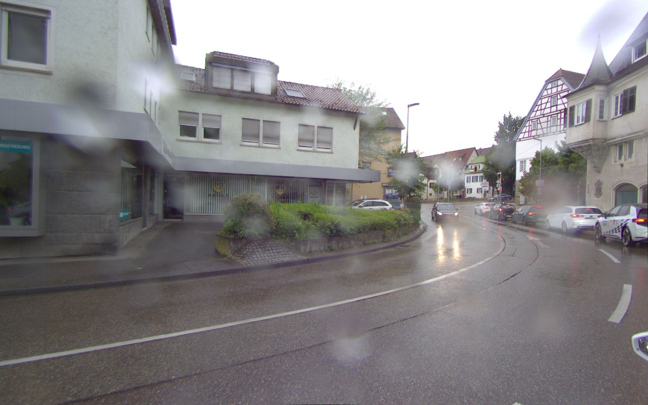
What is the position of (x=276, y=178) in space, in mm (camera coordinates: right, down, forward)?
(-3496, -1804, 23363)

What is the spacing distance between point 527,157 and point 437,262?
43320 mm

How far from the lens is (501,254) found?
1011 centimetres

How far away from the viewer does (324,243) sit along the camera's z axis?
35.6 ft

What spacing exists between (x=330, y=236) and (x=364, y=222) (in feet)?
6.94

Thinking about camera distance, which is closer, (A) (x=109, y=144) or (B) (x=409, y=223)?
(A) (x=109, y=144)

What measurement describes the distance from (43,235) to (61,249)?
517 mm

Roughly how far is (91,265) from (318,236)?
6025 mm

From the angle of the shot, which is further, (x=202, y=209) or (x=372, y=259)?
(x=202, y=209)

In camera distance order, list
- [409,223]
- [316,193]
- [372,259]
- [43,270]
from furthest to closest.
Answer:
[316,193], [409,223], [372,259], [43,270]

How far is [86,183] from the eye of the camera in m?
8.46

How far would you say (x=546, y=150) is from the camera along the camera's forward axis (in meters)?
41.5

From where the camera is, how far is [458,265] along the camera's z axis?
27.5 feet

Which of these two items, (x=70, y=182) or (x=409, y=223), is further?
(x=409, y=223)

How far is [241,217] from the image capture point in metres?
9.39

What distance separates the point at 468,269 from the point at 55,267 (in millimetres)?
9310

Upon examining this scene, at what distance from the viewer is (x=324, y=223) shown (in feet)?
36.6

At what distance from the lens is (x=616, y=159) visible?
70.7ft

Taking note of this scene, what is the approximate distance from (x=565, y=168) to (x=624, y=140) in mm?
14133

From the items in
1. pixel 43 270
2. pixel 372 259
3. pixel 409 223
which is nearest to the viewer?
pixel 43 270

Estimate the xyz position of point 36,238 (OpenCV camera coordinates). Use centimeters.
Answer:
(-711, 79, 816)

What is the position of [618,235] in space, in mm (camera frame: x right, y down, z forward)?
(10777, 1062, 12259)

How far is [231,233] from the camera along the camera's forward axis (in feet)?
31.2
